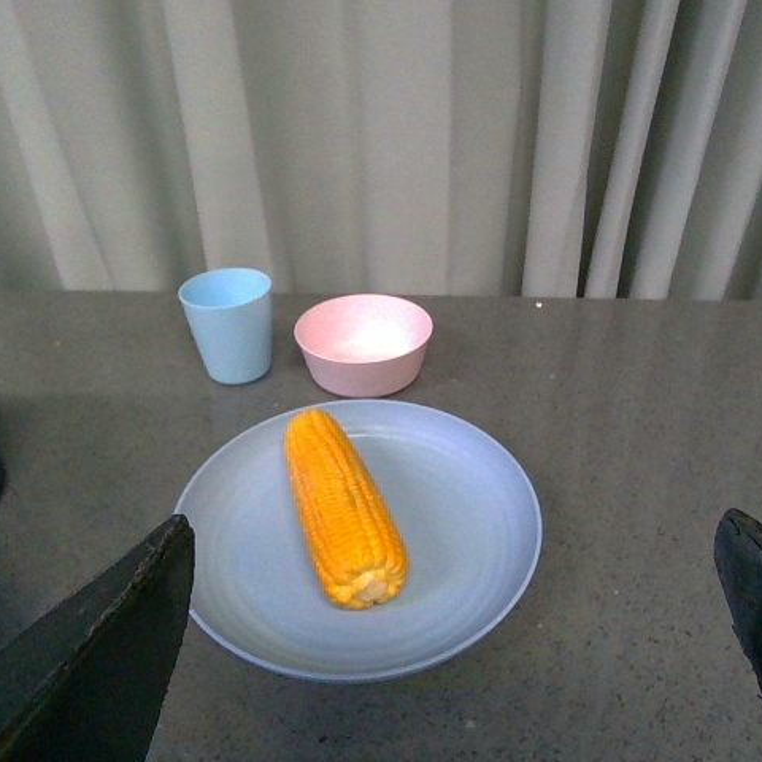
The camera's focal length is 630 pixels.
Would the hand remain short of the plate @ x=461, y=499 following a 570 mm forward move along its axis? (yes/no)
No

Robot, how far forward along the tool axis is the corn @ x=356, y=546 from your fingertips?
178 mm

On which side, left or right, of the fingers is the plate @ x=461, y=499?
Right

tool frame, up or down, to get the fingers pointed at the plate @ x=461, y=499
Down

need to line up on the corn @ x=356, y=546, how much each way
Left: 33 mm, down: 177 mm

